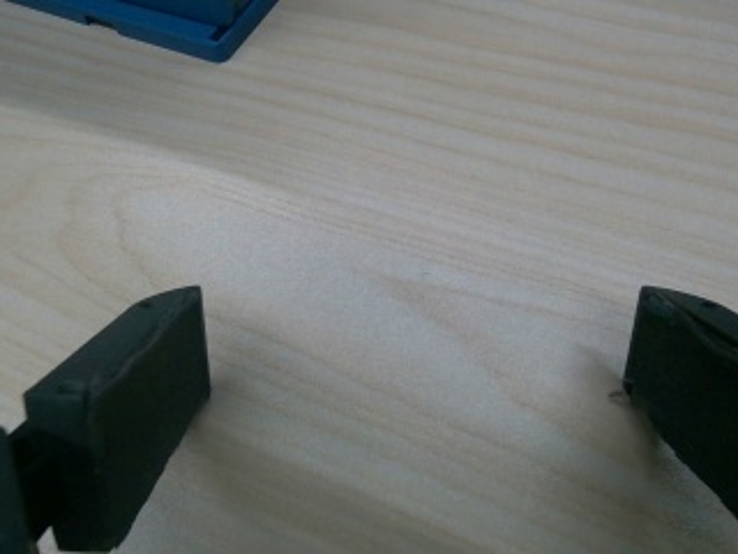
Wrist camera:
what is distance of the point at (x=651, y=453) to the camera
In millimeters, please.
Relative to the camera, the point at (x=651, y=453) sits at a depth of 95 mm.
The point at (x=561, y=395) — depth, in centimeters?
The point at (x=561, y=395) appears at a camera distance of 10.0 cm.
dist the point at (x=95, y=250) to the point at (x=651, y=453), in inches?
As the crow flies, the point at (x=95, y=250) to the point at (x=651, y=453) is 5.0 in.
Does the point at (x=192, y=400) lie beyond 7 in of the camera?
no
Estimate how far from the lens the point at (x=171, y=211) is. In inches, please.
From the viewpoint of this photo, the point at (x=171, y=211) is 4.8 in away.
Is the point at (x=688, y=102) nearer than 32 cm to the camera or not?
yes
